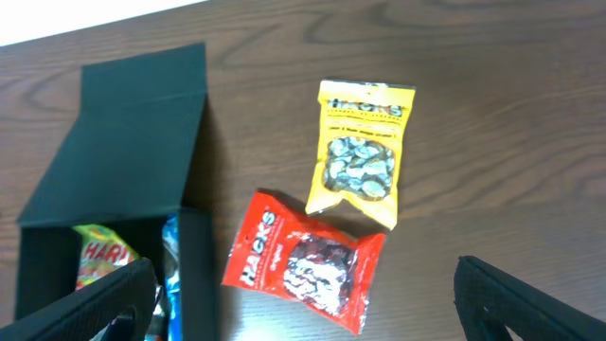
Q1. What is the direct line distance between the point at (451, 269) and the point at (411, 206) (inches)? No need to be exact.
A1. About 3 inches

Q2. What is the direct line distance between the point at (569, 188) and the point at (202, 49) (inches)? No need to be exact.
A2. About 20 inches

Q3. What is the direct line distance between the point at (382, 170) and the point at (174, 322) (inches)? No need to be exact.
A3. About 11 inches

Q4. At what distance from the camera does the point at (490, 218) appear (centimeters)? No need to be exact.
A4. About 35 centimeters

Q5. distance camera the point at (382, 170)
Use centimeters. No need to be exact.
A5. About 35 centimeters

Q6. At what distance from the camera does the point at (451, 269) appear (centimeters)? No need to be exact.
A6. About 35 centimeters

